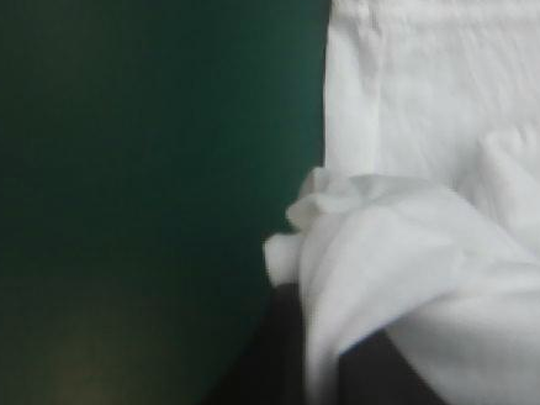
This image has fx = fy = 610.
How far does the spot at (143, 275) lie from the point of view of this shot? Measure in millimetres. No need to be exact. 222
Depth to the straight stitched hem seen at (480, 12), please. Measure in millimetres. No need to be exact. 216
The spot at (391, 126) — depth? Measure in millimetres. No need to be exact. 215
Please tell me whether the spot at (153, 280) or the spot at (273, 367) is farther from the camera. spot at (153, 280)
